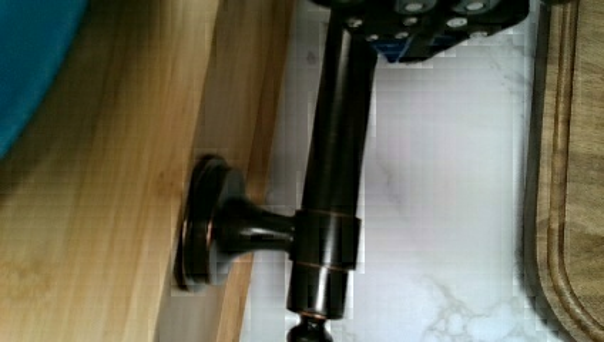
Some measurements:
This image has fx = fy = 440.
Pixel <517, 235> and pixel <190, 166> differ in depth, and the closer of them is pixel <190, 166>.
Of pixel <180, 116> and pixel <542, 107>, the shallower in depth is pixel <180, 116>.
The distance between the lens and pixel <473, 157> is 0.246 metres.
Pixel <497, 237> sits 0.238 metres from the camera.
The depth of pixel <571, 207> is 0.227 metres.
